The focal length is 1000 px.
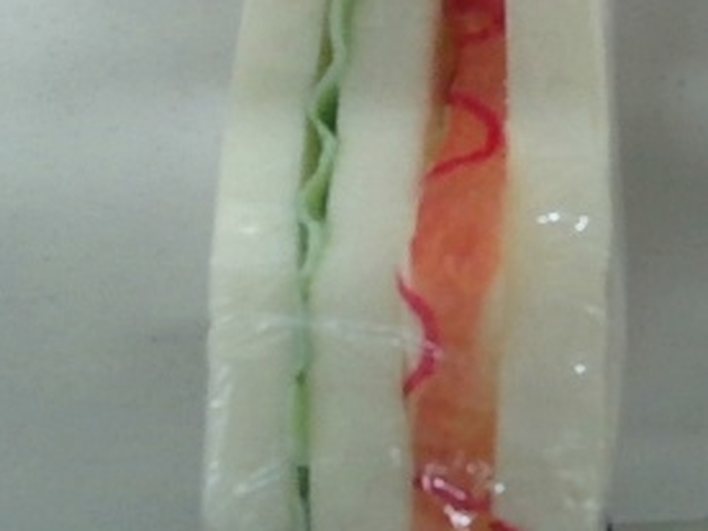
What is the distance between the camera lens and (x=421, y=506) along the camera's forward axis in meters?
0.111

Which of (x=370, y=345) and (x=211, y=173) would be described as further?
(x=211, y=173)

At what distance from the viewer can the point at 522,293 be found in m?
0.107

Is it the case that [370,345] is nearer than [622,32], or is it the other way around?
[370,345]

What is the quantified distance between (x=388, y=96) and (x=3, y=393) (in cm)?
14.9

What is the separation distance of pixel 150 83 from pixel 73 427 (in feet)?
0.272

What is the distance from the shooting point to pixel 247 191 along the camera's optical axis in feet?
0.385

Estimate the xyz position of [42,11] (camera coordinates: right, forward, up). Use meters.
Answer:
(-0.057, 0.192, 0.048)

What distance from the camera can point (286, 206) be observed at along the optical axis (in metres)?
0.115

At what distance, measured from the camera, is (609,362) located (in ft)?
0.365

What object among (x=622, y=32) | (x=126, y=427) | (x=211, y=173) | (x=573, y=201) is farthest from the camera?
(x=126, y=427)

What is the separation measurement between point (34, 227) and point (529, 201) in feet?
0.441

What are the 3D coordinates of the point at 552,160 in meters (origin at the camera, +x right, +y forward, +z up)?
(0.022, 0.106, 0.011)

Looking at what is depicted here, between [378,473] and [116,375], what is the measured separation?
12.8 cm

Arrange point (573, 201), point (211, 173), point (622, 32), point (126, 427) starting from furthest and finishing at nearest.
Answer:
1. point (126, 427)
2. point (211, 173)
3. point (622, 32)
4. point (573, 201)

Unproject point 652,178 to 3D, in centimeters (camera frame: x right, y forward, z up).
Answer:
(6.1, 19.5, 1.8)

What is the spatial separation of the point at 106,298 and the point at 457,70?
125mm

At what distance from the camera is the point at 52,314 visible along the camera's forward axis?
0.729ft

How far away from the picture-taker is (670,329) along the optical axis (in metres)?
0.210

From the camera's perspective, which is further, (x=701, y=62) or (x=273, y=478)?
(x=701, y=62)

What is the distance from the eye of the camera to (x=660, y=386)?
217mm

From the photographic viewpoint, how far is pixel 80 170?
0.206 metres
